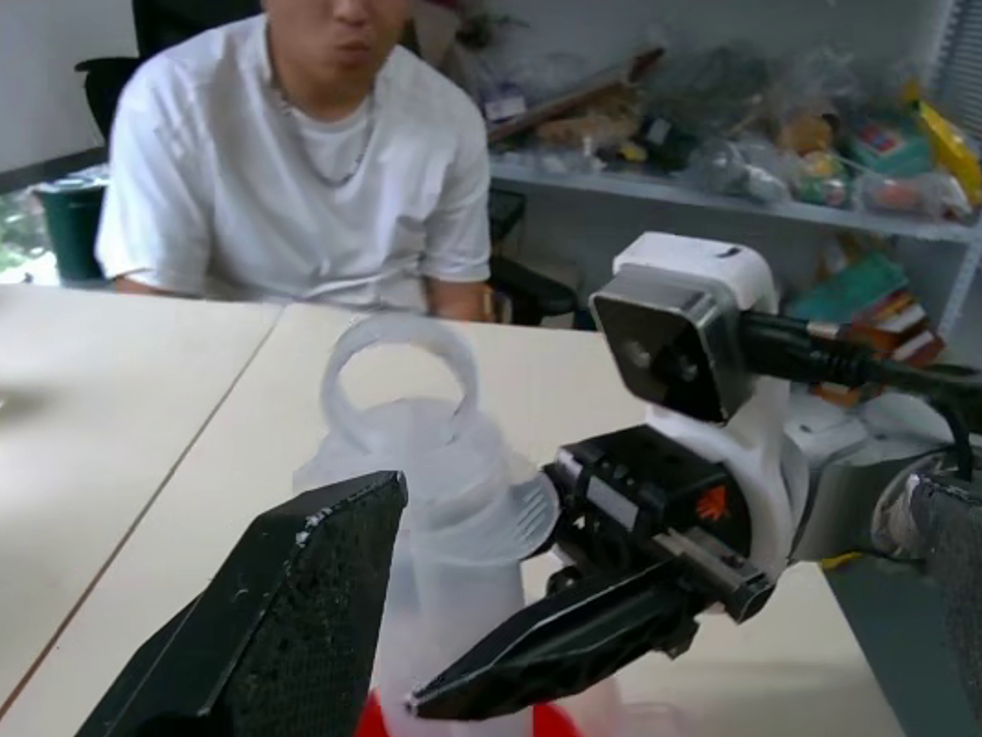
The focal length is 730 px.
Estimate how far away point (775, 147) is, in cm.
152.8
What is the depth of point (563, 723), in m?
0.227
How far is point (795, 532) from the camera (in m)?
0.245
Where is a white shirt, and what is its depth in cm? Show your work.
Pixel: (221, 210)
Endpoints: (110, 147), (488, 174)
Apparent span = sqrt((488 - 110)^2 + (174 - 147)^2) = 379 px
True span: about 42.2 cm
Depth = focal length * true span / apparent span = 730 * 42.2 / 379 = 81.3 cm
